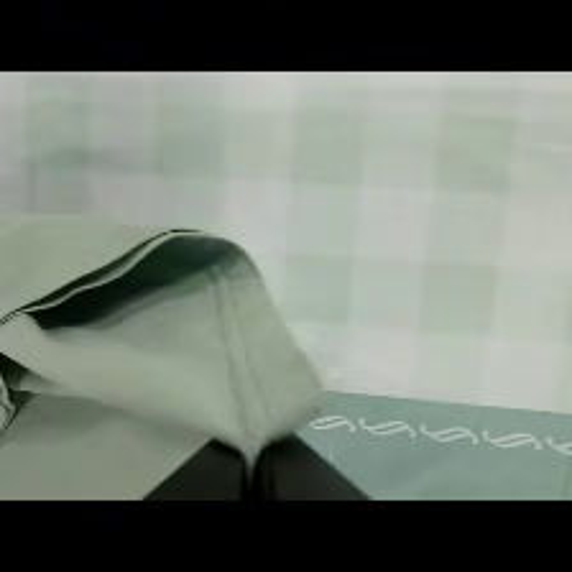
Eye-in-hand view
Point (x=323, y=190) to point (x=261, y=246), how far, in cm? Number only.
4.8

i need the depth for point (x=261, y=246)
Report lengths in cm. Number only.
34.6

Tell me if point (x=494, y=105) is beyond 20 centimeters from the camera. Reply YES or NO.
YES.

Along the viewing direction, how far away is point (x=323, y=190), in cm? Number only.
33.9

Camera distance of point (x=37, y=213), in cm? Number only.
35.6

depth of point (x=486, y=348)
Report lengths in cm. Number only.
34.0

